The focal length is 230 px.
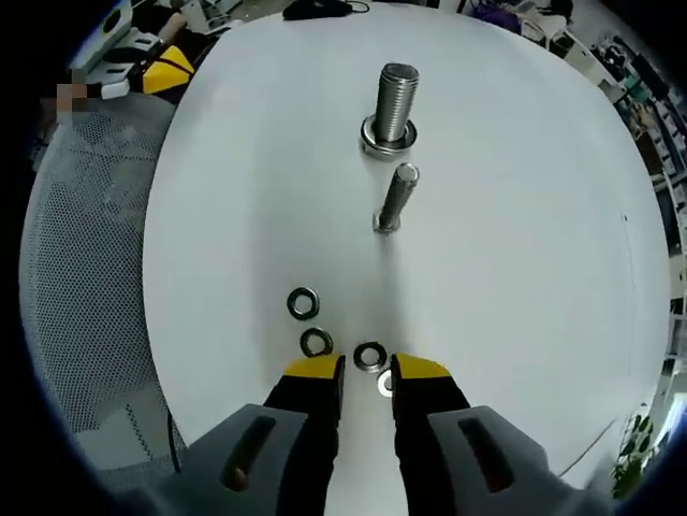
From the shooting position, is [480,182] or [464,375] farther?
[480,182]

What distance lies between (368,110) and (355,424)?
22.4 cm

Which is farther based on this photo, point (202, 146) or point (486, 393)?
point (202, 146)

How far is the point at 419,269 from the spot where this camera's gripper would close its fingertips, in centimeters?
5.5

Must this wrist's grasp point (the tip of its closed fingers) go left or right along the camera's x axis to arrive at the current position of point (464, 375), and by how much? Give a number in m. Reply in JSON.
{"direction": "right", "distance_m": 0.059}

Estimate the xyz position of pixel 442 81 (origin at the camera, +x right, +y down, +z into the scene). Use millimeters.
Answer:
(86, -173, 162)

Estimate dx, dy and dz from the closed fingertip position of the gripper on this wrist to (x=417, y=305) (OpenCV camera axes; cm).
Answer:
(2.5, -2.7, 0.0)

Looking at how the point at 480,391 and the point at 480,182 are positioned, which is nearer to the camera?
the point at 480,391

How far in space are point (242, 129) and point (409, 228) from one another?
0.513 feet

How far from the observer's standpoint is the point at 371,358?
0.123 m

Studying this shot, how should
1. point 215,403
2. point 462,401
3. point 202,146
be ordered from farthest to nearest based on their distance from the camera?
point 202,146 → point 215,403 → point 462,401

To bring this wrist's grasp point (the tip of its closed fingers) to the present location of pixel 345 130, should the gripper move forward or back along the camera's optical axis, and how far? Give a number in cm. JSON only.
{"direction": "forward", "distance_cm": 2.0}

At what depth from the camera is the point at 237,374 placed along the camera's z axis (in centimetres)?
12.0

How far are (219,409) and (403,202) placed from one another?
0.182 meters

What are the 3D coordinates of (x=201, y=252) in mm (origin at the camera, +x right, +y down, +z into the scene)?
(-109, -3, 133)

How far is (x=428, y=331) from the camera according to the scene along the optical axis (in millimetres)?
125

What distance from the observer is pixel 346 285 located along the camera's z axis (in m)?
0.130

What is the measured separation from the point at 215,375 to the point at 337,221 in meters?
0.136

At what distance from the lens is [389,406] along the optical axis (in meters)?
0.117

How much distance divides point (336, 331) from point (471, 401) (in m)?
0.106

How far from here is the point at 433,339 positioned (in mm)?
124

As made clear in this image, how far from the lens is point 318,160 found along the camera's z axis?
5.65 inches

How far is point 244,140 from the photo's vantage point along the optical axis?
0.486ft

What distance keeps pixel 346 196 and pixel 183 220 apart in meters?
0.129

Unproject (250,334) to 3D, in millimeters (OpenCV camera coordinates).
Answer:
(-66, 49, 125)

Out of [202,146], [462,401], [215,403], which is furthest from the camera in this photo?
[202,146]

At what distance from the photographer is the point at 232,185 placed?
141 mm
